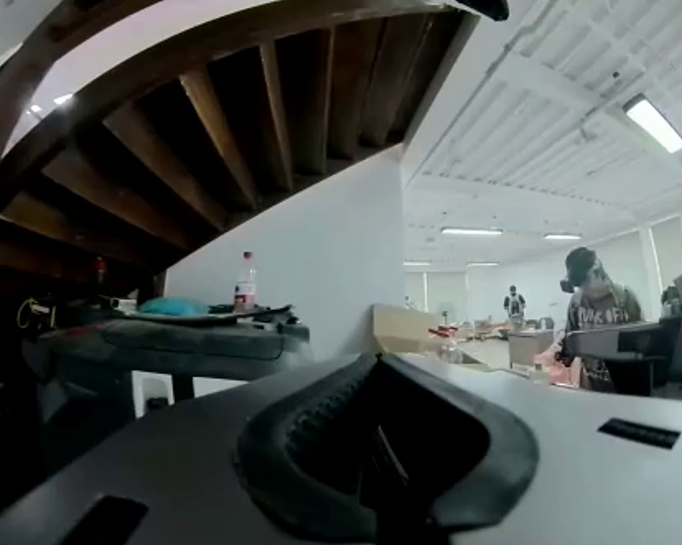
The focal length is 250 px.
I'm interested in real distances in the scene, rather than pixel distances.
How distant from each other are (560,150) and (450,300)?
12.368 ft

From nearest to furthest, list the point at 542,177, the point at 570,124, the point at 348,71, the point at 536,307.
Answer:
the point at 348,71, the point at 570,124, the point at 542,177, the point at 536,307

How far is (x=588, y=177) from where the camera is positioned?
2.08 meters

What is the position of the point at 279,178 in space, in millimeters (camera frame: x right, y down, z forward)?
(-413, -598, 1527)

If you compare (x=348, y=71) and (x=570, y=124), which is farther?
(x=570, y=124)

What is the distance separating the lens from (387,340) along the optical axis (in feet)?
5.33

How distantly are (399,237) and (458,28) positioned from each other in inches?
58.30

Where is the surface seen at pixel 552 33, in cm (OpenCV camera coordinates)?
(121.9, -137.4, 71.7)

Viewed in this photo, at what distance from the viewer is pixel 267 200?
1709 mm

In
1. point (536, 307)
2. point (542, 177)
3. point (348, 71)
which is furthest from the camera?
point (536, 307)

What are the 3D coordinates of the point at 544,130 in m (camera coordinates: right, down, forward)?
(1.825, -1.236, 1.552)

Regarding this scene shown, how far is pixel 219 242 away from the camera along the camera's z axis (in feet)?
5.47

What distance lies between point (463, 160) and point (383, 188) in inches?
43.85

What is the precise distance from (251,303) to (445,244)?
14.097ft

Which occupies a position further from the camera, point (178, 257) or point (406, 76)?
point (178, 257)

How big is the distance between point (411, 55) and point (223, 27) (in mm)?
940

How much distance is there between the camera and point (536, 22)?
0.55 m

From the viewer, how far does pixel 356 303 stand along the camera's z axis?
180.1cm

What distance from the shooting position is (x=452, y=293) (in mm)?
5052

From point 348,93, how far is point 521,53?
1162 millimetres

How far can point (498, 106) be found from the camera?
1417 millimetres

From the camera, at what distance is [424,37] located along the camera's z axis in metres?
0.83

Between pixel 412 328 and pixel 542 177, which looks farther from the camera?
pixel 542 177
